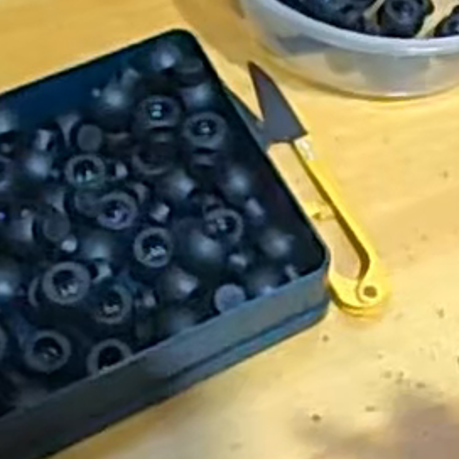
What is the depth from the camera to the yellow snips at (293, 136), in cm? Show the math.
Edges: (253, 62), (373, 314)
Actual span parallel to the image plane ≈ 9.6 cm
Span in pixels = √((373 − 253)² + (314 − 62)²) = 279 px
Focal length ≈ 1110 px
Depth = focal length × actual span ÷ span in pixels = 1110 × 9.6 ÷ 279 = 38.2 cm
